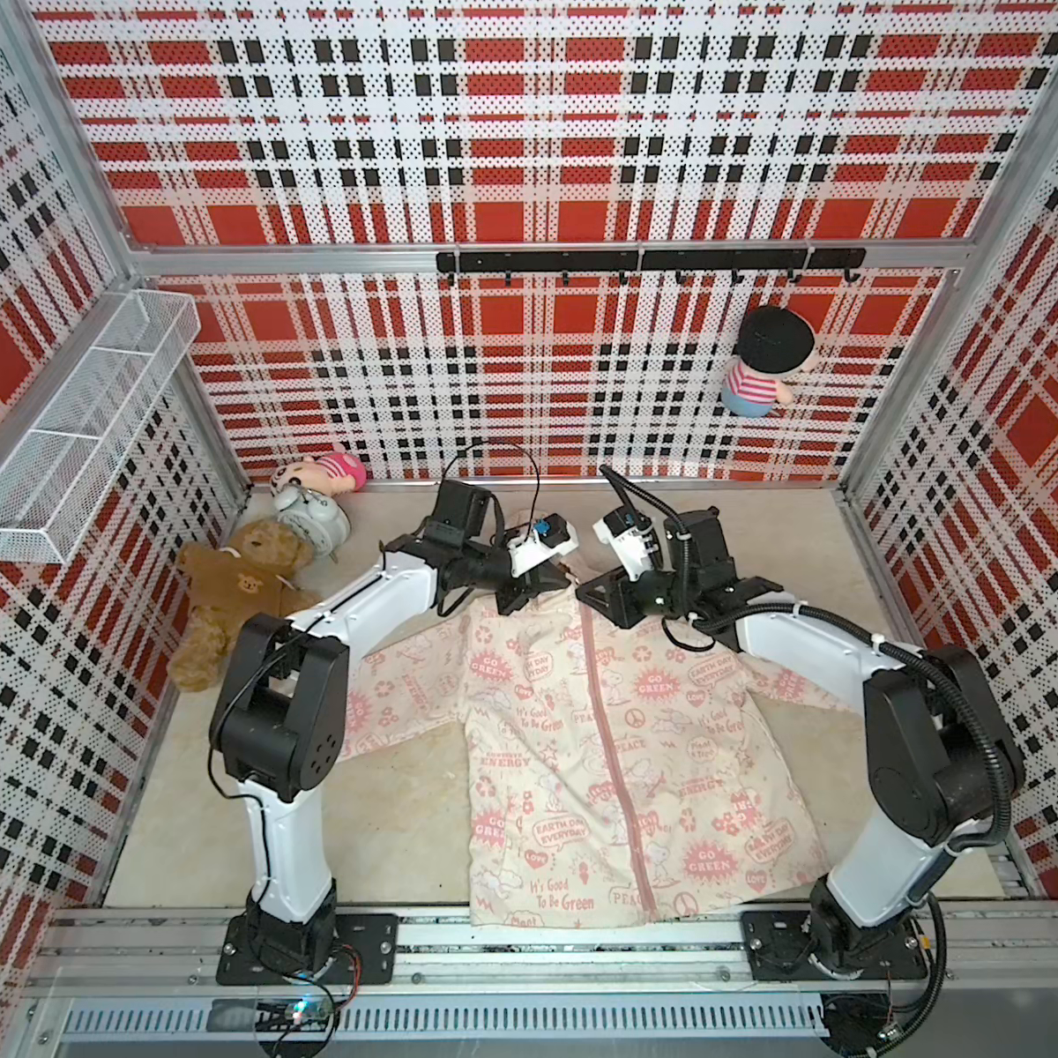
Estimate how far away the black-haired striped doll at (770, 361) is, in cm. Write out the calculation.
Physical size ≈ 16.5 cm
Endpoints: (757, 417), (783, 305)
Size in pixels = √((783 − 757)² + (417 − 305)²) = 115 px
Focal length ≈ 650 px
Distance from the camera = focal length × physical size ÷ size in pixels = 650 × 16.5 ÷ 115 = 93.3 cm
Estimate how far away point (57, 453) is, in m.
0.749
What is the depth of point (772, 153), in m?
0.829
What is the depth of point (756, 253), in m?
0.902
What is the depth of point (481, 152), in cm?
82.5
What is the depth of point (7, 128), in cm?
72.2
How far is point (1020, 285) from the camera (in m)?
0.865
